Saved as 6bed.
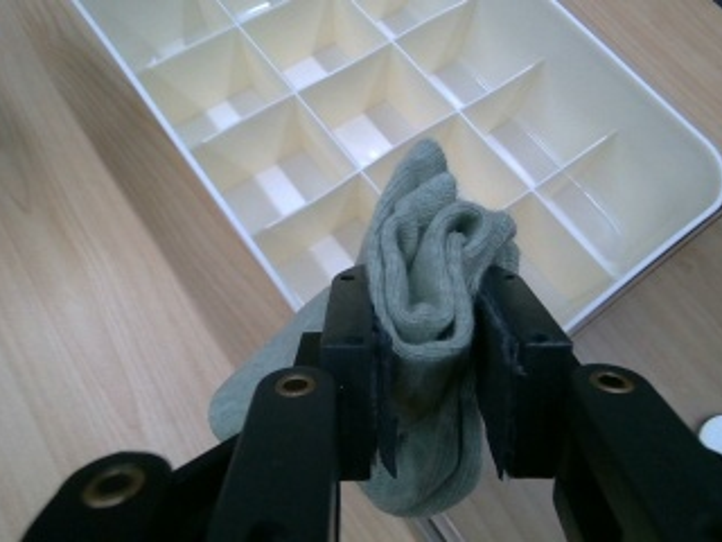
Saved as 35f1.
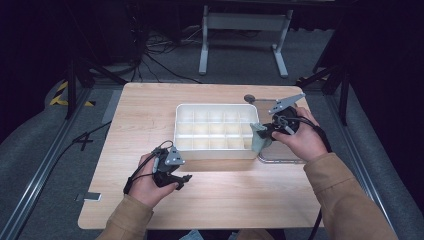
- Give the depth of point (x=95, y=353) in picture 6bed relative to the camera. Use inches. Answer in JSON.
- {"value_in": 10.1}
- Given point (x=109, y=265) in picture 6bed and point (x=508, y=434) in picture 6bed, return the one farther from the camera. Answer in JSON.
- {"value": "point (x=109, y=265) in picture 6bed"}
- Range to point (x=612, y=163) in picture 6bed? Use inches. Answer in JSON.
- {"value_in": 10.6}
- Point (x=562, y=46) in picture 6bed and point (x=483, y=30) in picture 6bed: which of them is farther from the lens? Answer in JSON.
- {"value": "point (x=483, y=30) in picture 6bed"}
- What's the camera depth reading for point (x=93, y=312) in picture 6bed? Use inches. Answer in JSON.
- {"value_in": 10.4}
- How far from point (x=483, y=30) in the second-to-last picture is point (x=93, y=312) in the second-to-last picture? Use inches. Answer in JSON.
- {"value_in": 10.9}
